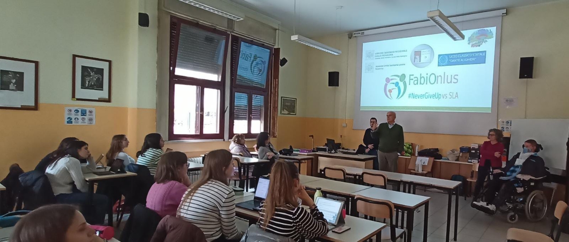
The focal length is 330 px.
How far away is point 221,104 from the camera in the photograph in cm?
714

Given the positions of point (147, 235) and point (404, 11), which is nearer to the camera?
point (147, 235)

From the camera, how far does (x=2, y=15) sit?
4.27 metres

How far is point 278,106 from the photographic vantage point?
28.6ft

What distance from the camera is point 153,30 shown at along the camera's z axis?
5684mm

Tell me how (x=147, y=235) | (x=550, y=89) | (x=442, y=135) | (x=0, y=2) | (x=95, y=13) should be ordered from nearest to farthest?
(x=147, y=235) → (x=0, y=2) → (x=95, y=13) → (x=550, y=89) → (x=442, y=135)

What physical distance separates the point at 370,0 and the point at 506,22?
2.82m

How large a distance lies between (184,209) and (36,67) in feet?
12.5

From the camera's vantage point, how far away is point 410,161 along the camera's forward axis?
24.5ft

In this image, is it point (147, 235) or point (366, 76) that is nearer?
point (147, 235)

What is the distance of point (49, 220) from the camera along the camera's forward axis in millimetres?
1093

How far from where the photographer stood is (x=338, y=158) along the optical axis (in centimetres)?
704

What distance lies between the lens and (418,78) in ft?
25.5

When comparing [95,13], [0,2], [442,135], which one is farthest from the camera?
[442,135]

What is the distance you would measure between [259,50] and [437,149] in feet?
15.2

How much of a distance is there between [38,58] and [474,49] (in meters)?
7.86

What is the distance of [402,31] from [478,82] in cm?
211

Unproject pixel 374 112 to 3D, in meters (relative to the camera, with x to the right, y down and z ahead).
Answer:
(2.27, -0.23, 8.47)

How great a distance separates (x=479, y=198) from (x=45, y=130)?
684 centimetres

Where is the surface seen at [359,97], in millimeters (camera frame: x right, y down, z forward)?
(1973, -605, 8734)

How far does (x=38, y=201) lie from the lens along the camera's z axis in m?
3.26

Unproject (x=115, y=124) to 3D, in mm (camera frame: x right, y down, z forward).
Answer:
(-2767, 58, 5457)

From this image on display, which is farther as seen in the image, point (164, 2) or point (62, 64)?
point (164, 2)
